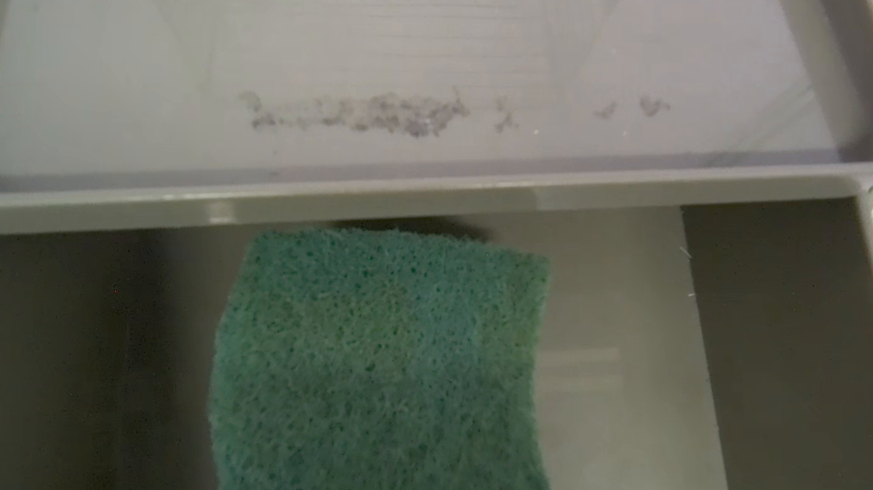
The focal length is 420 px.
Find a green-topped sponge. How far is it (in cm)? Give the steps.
Position in the image: (380, 390)
Opposite edges: (216, 466), (537, 442)
Apparent size = sqrt((537 - 216)^2 + (466 - 442)^2) = 322 px
Physical size: about 6.0 cm
Depth = focal length * physical size / apparent size = 420 * 6.0 / 322 = 7.8 cm
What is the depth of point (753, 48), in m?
0.10
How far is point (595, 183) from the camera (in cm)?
7.9
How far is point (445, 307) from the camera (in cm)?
8.5
